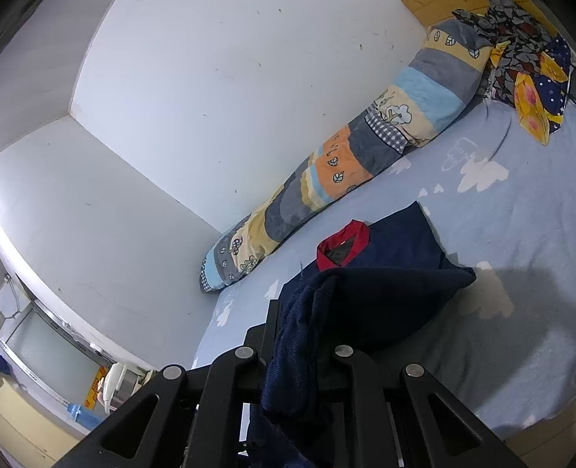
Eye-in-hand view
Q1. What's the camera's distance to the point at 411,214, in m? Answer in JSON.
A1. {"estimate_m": 0.480}

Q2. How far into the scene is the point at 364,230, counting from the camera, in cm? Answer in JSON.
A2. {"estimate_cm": 57.6}

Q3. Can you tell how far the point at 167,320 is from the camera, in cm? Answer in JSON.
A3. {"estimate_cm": 107.8}

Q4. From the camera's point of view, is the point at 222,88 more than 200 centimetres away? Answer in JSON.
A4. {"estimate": false}

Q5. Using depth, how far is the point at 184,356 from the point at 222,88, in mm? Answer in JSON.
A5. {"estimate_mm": 1462}

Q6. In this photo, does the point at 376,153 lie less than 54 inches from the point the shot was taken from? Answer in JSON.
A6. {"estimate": true}

